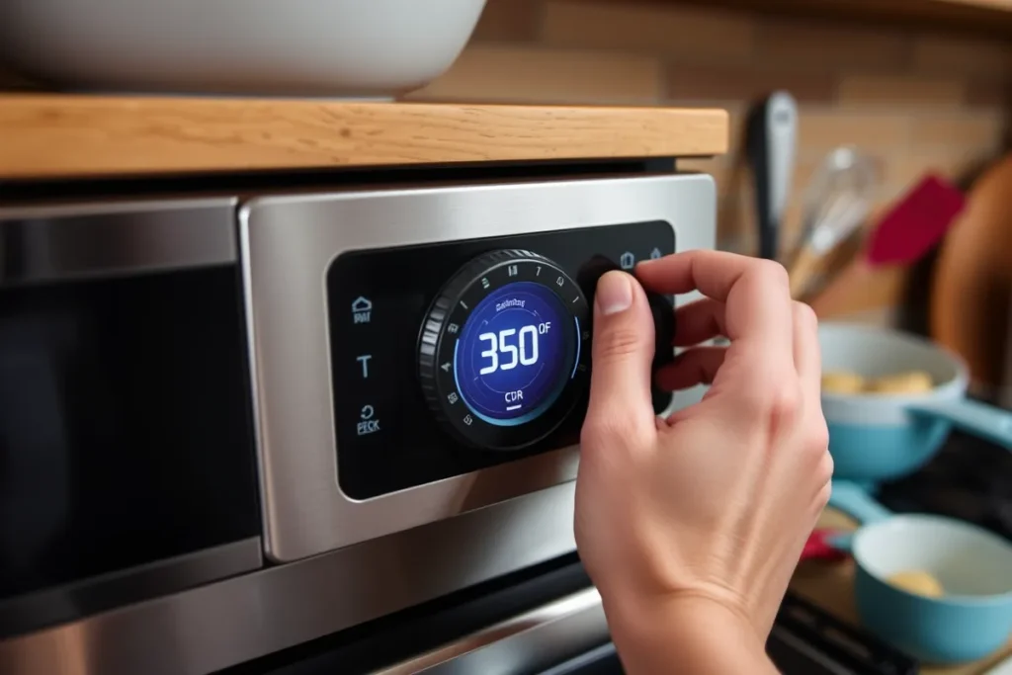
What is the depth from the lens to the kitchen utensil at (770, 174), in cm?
99.9
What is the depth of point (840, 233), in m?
1.120
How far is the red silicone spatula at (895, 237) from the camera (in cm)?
114.0
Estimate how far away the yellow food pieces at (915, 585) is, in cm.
64.3
